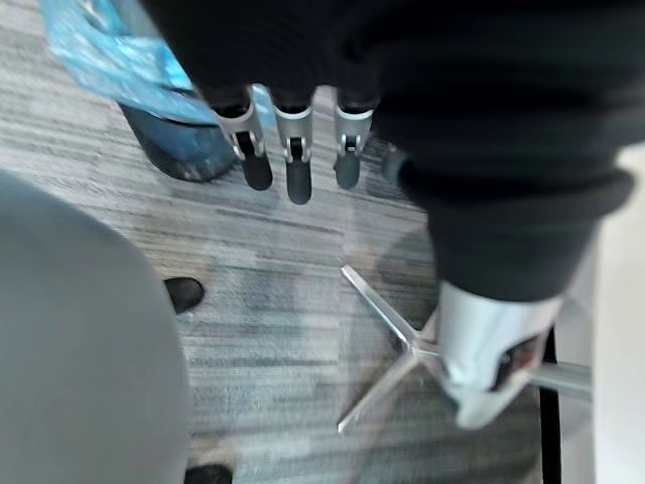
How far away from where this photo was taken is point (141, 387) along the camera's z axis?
144 millimetres

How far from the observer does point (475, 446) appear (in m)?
0.728

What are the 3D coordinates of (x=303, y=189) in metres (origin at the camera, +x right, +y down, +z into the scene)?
(-0.016, -0.036, 0.174)

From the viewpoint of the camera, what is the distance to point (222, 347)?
0.544 metres

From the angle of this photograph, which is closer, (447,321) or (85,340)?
(447,321)

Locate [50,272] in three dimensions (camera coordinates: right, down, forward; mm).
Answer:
(-119, 9, 128)

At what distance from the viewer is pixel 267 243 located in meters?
0.606

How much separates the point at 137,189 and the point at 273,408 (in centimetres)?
46.2

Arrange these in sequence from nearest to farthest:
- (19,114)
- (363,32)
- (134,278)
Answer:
(363,32) → (134,278) → (19,114)

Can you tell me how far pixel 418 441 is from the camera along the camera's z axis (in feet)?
2.202

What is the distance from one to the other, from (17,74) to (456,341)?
2.483ft

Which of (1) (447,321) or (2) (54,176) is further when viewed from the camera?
(2) (54,176)

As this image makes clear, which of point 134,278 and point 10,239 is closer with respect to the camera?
point 10,239

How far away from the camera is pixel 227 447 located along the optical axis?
0.524 m

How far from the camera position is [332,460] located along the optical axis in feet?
1.942

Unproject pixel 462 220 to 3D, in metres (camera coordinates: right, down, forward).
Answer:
(0.022, -0.005, 0.052)

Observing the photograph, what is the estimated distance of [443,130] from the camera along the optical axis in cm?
4.9

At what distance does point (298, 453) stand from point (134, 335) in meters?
0.536

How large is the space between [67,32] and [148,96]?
67mm

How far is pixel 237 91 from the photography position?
84 millimetres

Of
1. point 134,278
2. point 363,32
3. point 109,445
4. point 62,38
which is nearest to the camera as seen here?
point 363,32

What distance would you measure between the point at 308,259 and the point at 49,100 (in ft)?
1.698

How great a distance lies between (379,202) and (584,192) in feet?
2.291
